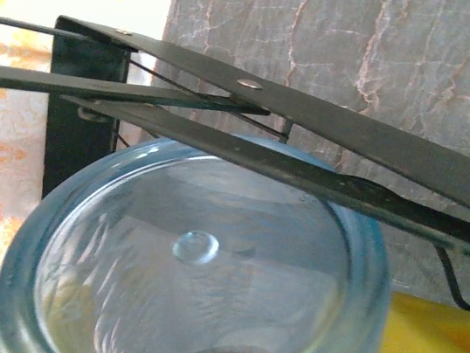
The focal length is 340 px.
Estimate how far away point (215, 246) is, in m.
0.090
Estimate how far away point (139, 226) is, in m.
0.091
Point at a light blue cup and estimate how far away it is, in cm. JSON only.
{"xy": [171, 268], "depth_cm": 8.6}
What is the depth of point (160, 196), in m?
0.095
